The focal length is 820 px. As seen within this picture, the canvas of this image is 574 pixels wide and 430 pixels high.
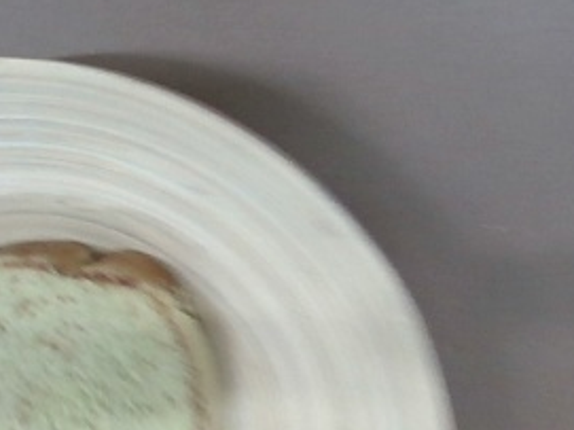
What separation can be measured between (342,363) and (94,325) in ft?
0.300

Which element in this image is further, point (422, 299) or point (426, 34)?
point (422, 299)

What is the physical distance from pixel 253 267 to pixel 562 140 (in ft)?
0.394

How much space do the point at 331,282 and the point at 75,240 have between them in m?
0.096

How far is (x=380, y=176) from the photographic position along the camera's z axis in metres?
0.305

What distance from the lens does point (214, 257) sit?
296 mm

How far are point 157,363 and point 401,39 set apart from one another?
14.8 cm

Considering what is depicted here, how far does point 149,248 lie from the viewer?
30.0 cm

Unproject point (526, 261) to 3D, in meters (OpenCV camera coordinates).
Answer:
(0.089, 0.017, 0.308)

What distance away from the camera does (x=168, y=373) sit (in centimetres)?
30.6

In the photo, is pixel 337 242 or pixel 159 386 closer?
pixel 337 242

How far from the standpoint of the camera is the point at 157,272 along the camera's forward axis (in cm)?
29.9

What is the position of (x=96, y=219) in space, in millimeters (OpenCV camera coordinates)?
(-70, 2, 299)

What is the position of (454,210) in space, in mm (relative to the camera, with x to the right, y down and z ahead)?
(62, -2, 305)

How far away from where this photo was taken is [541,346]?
31.5 cm

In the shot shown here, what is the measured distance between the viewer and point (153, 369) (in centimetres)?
30.5

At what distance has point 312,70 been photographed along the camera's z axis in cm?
29.7

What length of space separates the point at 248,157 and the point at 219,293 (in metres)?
0.055

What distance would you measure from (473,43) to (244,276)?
116 mm

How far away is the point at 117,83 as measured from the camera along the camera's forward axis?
27.4 cm
